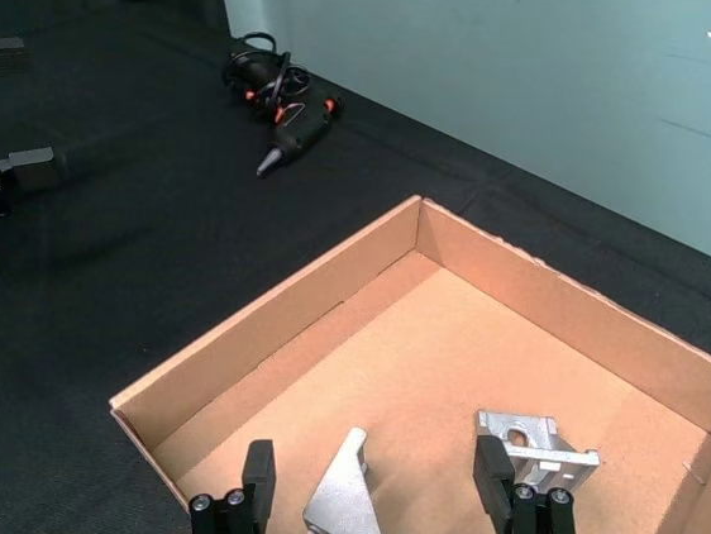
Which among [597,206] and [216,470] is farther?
[597,206]

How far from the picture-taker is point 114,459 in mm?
221

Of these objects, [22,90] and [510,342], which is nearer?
[510,342]

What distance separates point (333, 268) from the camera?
26.7 centimetres

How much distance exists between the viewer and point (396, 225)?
293 mm

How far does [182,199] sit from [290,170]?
8.4cm

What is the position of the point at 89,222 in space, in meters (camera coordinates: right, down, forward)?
(-0.184, -0.031, 0.337)

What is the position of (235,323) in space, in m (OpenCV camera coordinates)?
(-0.056, 0.026, 0.229)

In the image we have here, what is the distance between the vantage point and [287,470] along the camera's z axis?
219mm

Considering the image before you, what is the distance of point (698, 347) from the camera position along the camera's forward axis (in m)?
0.278

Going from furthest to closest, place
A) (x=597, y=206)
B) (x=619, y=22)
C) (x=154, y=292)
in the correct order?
(x=619, y=22)
(x=597, y=206)
(x=154, y=292)

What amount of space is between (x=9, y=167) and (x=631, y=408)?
0.315m

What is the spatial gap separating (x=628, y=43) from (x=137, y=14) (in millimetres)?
573

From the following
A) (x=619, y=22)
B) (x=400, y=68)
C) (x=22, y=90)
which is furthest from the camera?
(x=400, y=68)

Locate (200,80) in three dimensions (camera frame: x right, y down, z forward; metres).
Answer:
(-0.154, -0.185, 0.492)

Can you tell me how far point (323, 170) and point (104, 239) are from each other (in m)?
0.165

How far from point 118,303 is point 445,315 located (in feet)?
0.627

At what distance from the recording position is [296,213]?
1.148ft

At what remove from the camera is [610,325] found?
250 millimetres

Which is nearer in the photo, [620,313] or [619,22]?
[620,313]

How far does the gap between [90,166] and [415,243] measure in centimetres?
26.2

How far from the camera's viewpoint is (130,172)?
37.8cm

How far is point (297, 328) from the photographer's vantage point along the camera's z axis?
0.881 ft
